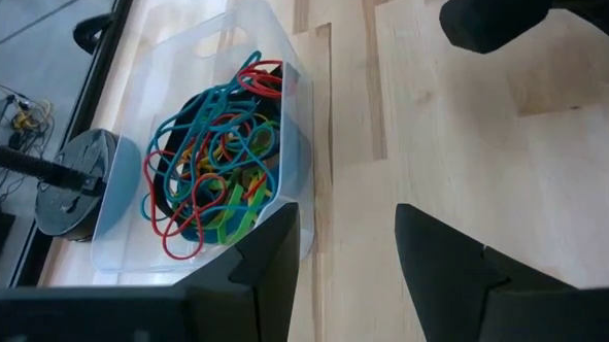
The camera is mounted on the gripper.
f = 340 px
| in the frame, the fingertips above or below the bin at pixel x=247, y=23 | below |
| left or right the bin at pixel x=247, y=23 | left |
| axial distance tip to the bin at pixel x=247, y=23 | 31.7 centimetres |
